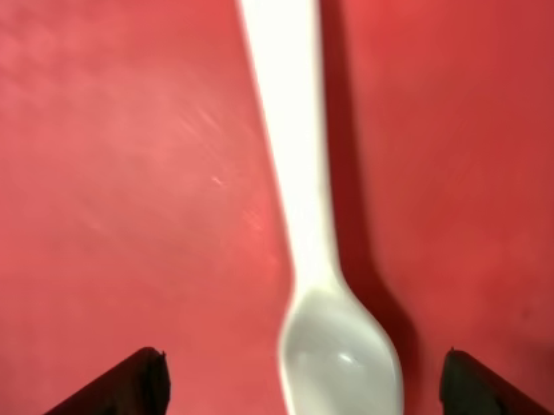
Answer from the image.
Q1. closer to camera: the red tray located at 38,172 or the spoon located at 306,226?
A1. the spoon

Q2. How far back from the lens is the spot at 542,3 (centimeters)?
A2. about 9.5 centimeters

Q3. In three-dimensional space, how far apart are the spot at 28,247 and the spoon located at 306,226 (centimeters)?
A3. about 11.8 centimeters

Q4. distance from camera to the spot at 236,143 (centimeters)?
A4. about 13.0 centimeters

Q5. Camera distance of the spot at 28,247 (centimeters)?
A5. about 17.0 centimeters

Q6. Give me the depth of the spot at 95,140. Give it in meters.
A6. about 0.153 meters

